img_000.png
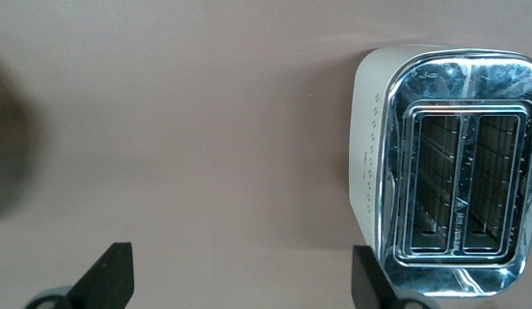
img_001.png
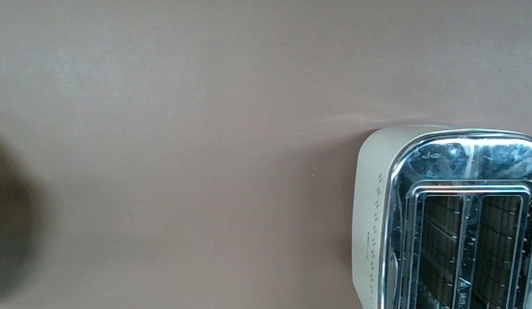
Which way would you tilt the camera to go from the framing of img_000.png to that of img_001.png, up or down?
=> Up
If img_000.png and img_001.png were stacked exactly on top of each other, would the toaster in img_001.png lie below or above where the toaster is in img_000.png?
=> Below
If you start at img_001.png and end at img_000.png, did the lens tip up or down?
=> Down
